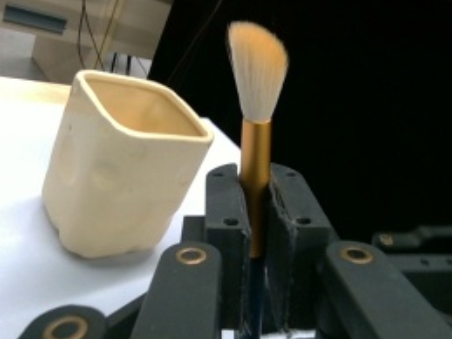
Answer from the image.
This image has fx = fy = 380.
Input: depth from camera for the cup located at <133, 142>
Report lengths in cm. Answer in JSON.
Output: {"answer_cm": 21.1}
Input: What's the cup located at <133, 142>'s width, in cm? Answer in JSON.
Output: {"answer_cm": 9.6}
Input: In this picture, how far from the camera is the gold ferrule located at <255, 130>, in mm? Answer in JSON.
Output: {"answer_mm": 93}
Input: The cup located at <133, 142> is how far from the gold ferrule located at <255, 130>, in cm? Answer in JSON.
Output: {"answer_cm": 13.0}
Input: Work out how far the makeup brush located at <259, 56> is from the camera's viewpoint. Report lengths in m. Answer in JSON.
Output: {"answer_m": 0.087}
